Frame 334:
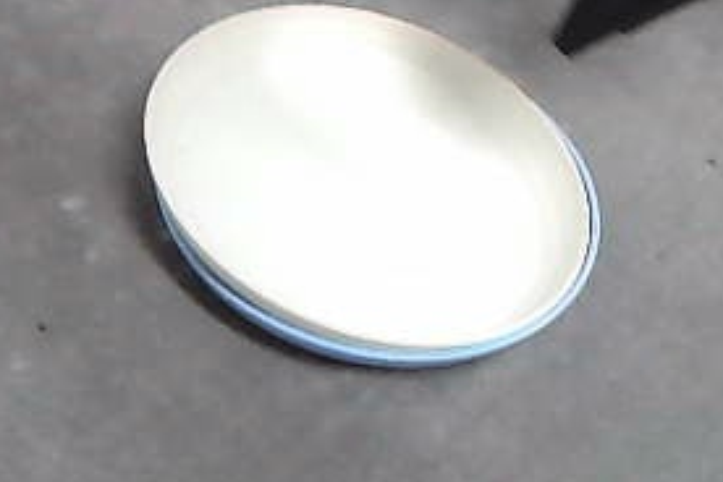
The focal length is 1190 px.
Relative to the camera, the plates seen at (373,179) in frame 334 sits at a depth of 21.7 inches.
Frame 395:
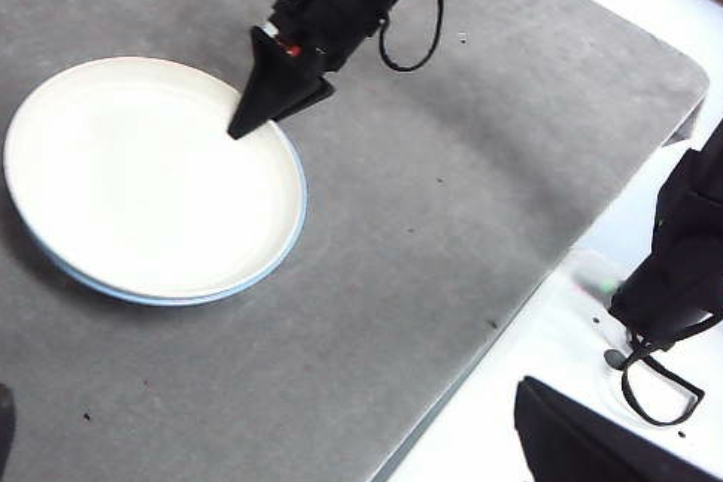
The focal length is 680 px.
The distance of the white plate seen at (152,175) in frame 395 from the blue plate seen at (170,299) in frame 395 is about 4.5 inches.
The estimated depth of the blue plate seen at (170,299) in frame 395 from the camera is 17.6 inches.
